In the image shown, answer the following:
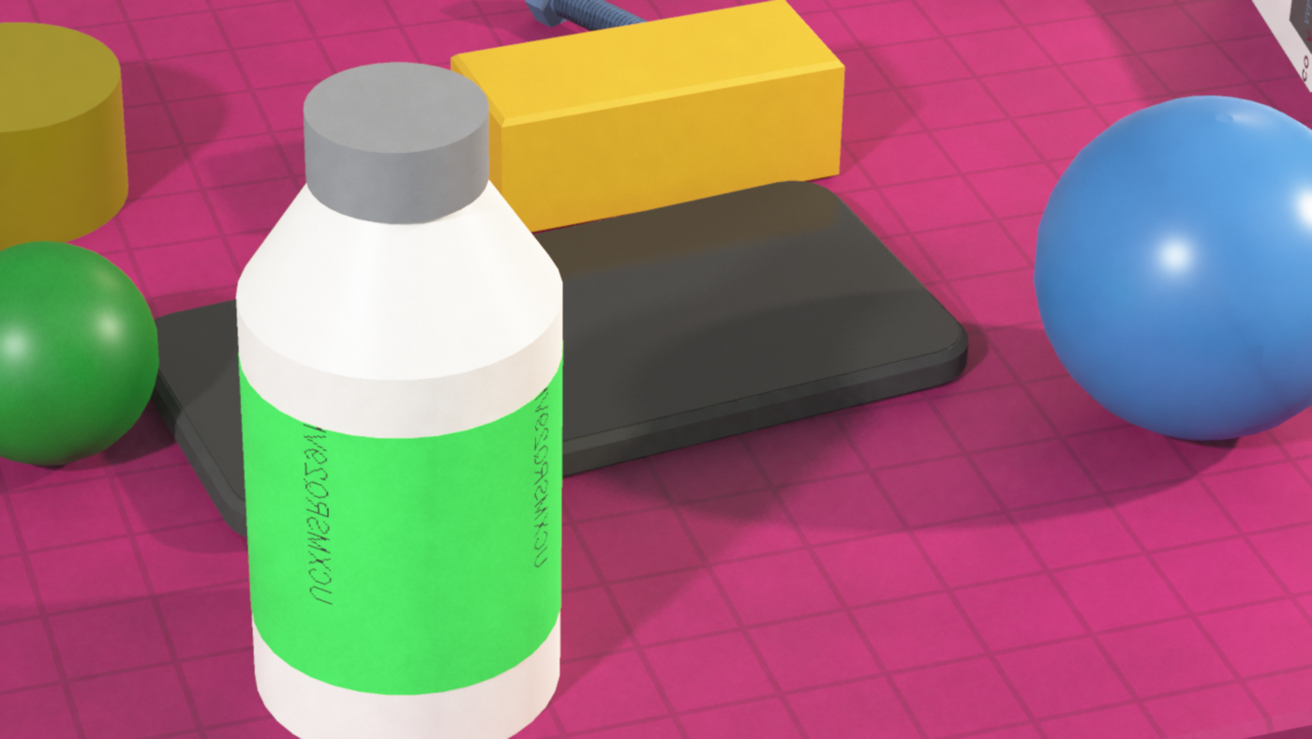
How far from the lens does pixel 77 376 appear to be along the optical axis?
2.243 ft

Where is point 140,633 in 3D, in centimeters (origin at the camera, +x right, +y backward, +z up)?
(-9.3, -66.6, -4.8)

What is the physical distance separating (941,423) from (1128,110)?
5.42 inches

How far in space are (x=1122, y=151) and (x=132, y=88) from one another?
0.25 m

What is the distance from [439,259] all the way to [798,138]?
0.707 ft

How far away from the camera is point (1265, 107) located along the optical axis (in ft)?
2.32

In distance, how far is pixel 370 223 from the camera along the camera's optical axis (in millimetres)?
593

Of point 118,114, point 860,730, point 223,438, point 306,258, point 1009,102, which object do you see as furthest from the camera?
point 1009,102

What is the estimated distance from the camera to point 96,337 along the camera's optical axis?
2.249 ft

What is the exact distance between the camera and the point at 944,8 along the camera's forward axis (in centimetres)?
87.4

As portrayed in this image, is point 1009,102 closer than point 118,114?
No

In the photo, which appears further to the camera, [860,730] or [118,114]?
[118,114]

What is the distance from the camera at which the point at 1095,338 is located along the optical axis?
0.70m

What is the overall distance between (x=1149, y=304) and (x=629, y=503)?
0.346 ft

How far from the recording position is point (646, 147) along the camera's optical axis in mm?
783

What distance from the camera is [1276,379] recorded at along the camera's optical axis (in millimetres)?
691

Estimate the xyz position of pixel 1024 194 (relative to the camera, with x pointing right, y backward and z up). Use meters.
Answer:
(0.080, -0.803, 0.038)
